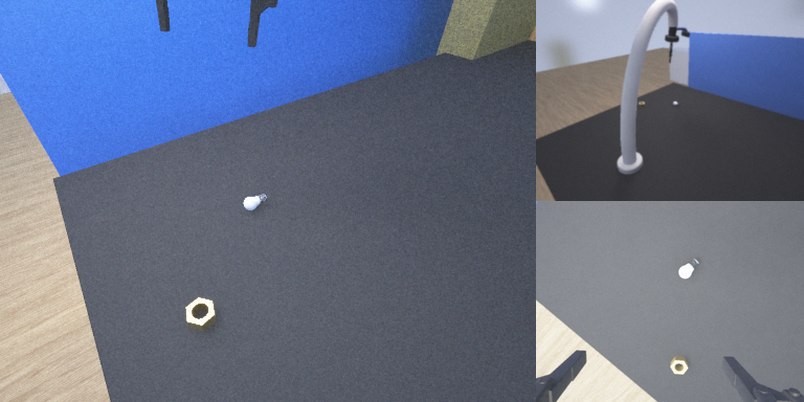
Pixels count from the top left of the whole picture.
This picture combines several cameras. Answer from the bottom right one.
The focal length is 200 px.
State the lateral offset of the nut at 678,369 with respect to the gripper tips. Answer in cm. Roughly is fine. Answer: Right 5 centimetres
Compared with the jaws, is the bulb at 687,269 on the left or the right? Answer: Right
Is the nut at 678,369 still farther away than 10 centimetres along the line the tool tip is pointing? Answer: Yes
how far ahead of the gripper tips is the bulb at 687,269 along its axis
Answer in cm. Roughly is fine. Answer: 24 centimetres
